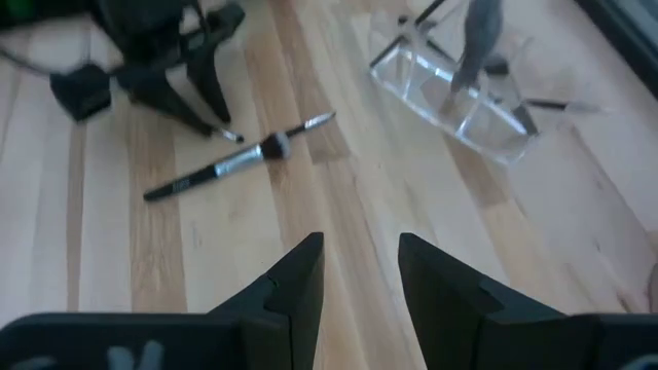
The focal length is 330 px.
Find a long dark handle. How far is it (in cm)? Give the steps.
Position in the image: (202, 176)
Endpoints: (145, 200), (214, 171)
Size in the image = sqrt((214 - 145)^2 + (200 - 171)^2) = 75 px
True size ≈ 6.9 cm
Distance from the camera = focal length * true size / size in the image = 330 * 6.9 / 75 = 30.4 cm
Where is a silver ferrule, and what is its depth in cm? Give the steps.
Position in the image: (248, 157)
Endpoints: (215, 170), (261, 152)
Size in the image = sqrt((261 - 215)^2 + (170 - 152)^2) = 49 px
True size ≈ 4.7 cm
Distance from the camera = focal length * true size / size in the image = 330 * 4.7 / 49 = 31.7 cm
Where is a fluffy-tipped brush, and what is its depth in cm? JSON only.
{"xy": [272, 149], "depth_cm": 32.7}
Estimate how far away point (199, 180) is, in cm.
31.4
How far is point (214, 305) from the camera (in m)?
0.272
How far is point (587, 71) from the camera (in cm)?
35.4
